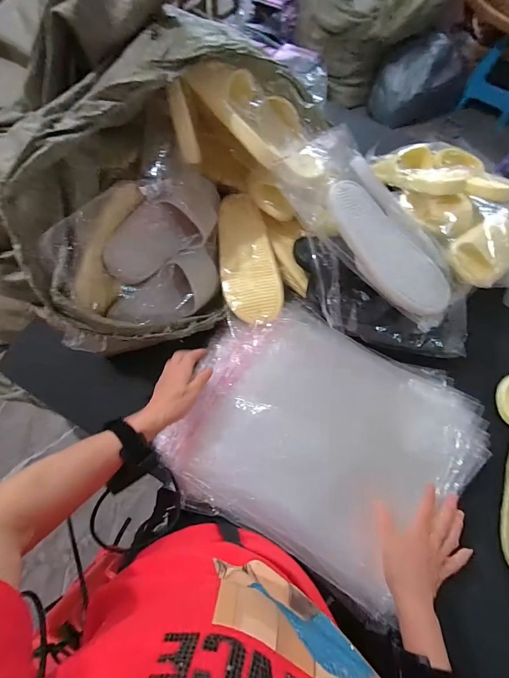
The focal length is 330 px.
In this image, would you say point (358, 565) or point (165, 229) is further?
point (165, 229)

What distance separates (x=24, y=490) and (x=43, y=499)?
0.019 meters

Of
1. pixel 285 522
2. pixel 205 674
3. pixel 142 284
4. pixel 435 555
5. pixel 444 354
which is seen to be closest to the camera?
pixel 205 674

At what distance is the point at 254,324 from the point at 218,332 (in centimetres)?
8.0

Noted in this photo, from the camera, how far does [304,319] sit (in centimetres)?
60.4

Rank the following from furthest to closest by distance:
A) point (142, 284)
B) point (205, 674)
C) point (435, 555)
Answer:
point (142, 284), point (435, 555), point (205, 674)

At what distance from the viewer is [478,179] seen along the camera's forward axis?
654 mm

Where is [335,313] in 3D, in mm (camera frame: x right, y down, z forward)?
(137, -44, 571)

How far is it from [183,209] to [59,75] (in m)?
0.244

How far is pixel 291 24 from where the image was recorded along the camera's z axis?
1.956m

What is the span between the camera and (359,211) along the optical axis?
565 mm

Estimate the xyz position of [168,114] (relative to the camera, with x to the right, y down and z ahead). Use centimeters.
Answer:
(-12.7, -33.2, 49.3)

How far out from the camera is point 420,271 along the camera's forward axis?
55.8 centimetres

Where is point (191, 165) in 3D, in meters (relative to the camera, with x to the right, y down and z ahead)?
(-0.101, -0.279, 0.536)

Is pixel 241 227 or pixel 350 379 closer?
pixel 350 379

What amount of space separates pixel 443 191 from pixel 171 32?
52.7cm

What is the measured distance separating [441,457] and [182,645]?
475mm

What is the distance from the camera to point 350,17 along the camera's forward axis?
1.800 metres

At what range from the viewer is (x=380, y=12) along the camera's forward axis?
175.5 cm

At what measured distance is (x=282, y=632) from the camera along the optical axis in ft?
0.656

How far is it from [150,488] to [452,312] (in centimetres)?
109.5

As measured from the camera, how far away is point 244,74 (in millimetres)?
503

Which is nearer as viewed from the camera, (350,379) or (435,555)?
(435,555)
